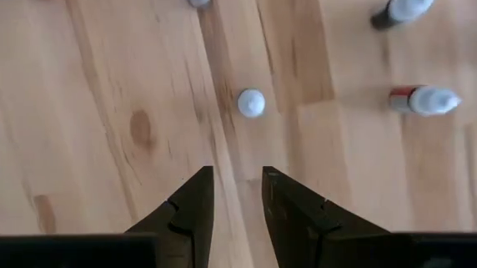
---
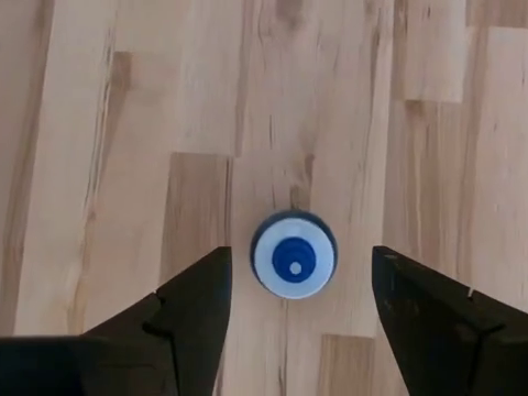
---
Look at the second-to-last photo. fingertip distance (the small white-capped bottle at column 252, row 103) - 69 millimetres
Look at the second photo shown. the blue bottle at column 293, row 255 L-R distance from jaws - left 4 millimetres
